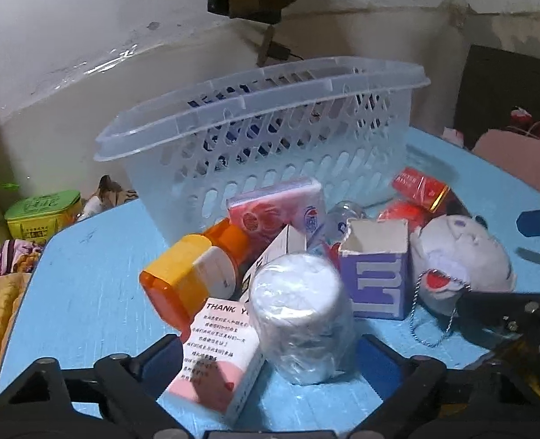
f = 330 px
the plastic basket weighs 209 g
How far into the scene is the basket seen at (264, 144), counting from the camera? [centimeters]
23.5 cm
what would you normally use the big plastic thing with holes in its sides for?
holding or carrying things
depth from camera for the white wrapped roll seen at (300, 317)
[centimeters]
12.4 cm
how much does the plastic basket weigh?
209 g
Order the blue table seen at (90, 286) and the pink box seen at (219, 362) by distance to the camera: which is closest?
The pink box
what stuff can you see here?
a plastic basket, a wrapped roll, small boxes, a blue table, gripper fingers
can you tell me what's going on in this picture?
a bunch of small packages and a wrapped roll are piled on a blue surface in front of a pale plastic basket, with dark gripper fingers at the edges.
